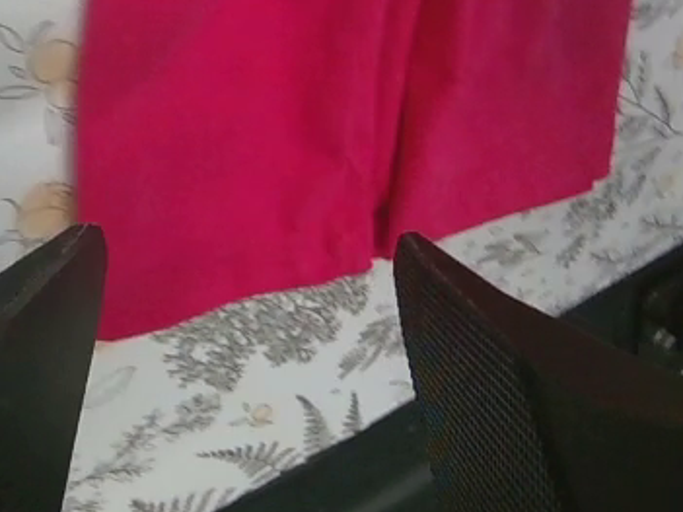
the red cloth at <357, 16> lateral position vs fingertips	3 cm to the right
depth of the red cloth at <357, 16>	23 cm
